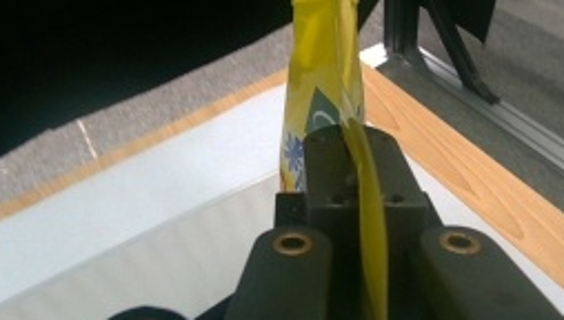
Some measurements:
shallower of the point at (349, 207) and the point at (551, 50): The point at (349, 207)
shallower of the point at (540, 165) and the point at (27, 298): The point at (27, 298)
shallower of the point at (23, 150) and the point at (329, 185): The point at (329, 185)
the point at (232, 152) distance from viewpoint: 17 in
measured distance the point at (23, 150) to the point at (551, 50): 64 in
